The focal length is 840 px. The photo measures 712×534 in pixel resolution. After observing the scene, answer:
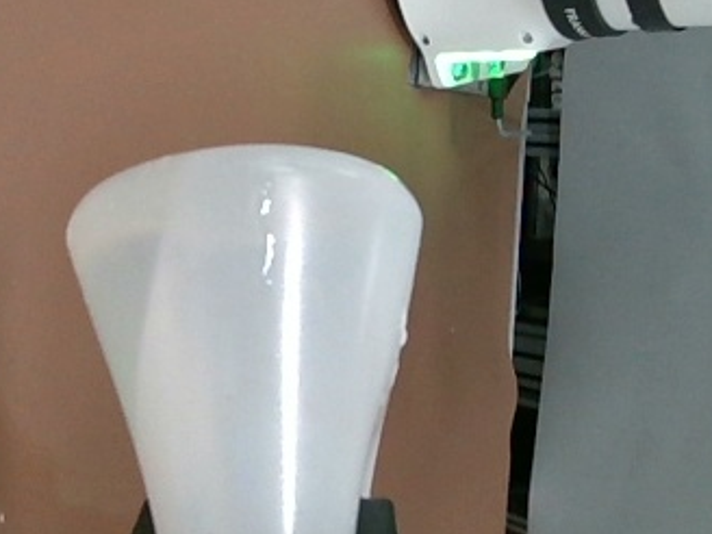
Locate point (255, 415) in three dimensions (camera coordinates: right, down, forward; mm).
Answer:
(-16, 23, 134)

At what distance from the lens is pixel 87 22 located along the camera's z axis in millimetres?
415

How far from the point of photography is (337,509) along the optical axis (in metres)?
0.137

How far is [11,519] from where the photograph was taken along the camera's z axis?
1.366 ft

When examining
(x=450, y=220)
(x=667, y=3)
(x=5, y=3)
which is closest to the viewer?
(x=5, y=3)

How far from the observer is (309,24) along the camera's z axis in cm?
54.8

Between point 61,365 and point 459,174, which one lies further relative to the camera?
point 459,174

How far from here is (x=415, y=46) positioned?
25.14 inches

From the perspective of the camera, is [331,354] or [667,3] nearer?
[331,354]

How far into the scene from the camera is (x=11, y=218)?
394mm

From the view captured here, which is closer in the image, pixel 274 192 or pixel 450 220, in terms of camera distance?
pixel 274 192

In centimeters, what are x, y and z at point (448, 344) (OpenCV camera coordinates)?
(7.9, 6.7, 74.0)

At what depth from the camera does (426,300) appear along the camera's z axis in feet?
2.304

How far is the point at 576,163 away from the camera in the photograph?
4.633 ft

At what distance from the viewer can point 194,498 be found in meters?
0.134

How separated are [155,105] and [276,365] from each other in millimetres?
350

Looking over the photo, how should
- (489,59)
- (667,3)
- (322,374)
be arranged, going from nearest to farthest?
(322,374) → (667,3) → (489,59)

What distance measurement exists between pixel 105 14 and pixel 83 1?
0.014 metres

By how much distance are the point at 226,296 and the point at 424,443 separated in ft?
2.010

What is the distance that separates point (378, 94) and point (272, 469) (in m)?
0.510

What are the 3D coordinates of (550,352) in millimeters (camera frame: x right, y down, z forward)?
(331, 146, 1459)

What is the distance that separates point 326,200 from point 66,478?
35.4cm
